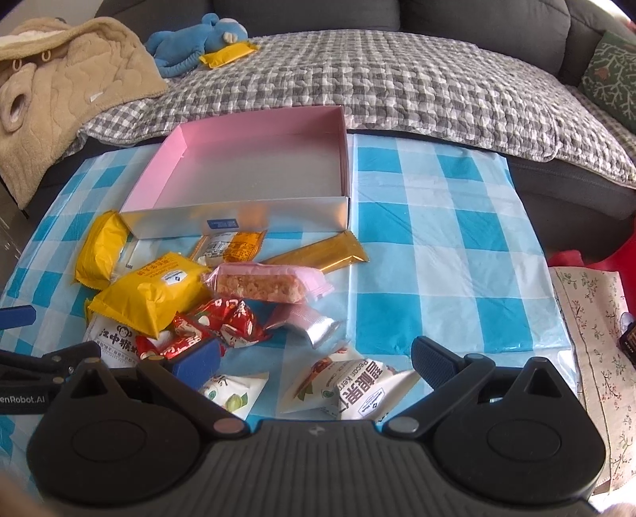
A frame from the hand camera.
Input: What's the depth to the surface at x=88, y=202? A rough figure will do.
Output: ~37 centimetres
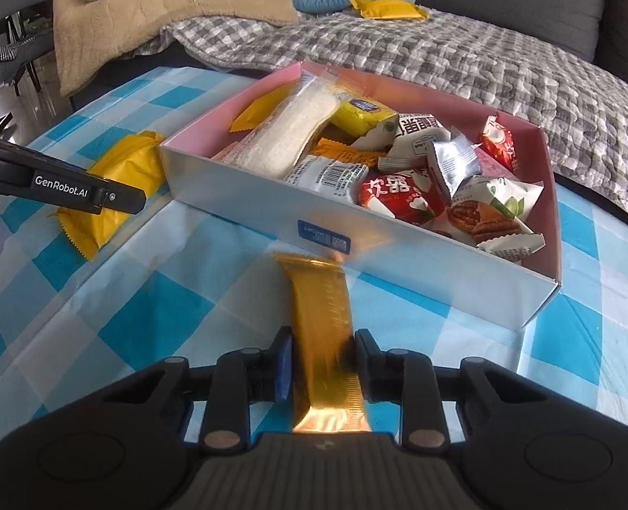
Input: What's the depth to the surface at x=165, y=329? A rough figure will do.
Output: ~17 centimetres
